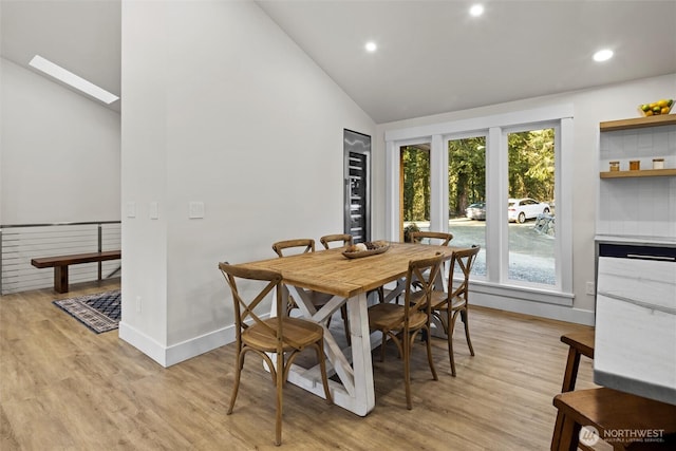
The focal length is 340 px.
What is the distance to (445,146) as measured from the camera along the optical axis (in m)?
4.45

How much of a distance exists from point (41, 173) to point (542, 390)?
6779 mm

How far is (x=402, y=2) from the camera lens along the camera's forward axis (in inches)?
114

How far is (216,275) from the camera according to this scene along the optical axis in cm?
295

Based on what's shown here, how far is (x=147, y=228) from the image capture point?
9.17 ft

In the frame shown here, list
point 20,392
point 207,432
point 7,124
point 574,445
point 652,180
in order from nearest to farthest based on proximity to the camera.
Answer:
1. point 574,445
2. point 207,432
3. point 20,392
4. point 652,180
5. point 7,124

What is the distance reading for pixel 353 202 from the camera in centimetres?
465

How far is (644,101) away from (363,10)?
2713 millimetres

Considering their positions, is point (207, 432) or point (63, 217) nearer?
point (207, 432)

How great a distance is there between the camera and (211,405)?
2.09 meters

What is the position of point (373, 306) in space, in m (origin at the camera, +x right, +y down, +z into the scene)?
(0.26, 0.60, 2.52)

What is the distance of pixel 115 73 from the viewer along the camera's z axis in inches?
185

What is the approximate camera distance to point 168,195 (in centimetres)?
261

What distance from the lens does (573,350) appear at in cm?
145

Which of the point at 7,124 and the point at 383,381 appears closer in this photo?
the point at 383,381

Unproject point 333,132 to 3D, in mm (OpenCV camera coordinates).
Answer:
(-58, -1144, 4230)

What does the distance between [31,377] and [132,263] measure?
1006 mm

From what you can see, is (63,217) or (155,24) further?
(63,217)

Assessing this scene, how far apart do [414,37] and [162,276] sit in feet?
10.1

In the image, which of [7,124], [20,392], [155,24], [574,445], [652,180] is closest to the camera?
[574,445]

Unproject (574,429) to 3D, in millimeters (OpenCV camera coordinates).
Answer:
(688, 594, 1002)

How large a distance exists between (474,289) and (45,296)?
556 centimetres

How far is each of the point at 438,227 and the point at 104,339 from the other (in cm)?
383
